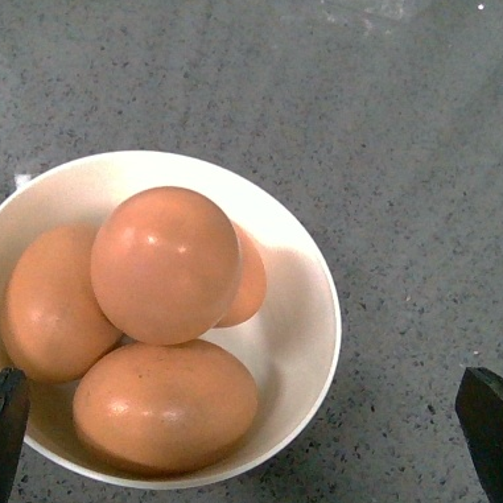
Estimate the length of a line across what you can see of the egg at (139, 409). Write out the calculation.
True size ≈ 5.4 cm
Endpoints: (73, 414), (257, 402)
Size in the image = √((257 − 73)² + (414 − 402)²) = 184 px
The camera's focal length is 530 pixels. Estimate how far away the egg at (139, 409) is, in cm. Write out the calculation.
Distance from the camera = focal length × true size / size in the image = 530 × 5.4 / 184 = 15.6 cm
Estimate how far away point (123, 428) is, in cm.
14.0
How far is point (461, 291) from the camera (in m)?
0.244
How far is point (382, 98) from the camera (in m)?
0.325
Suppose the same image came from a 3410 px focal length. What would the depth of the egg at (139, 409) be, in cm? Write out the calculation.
Distance from the camera = focal length × true size / size in the image = 3410 × 5.4 / 184 = 100.1 cm
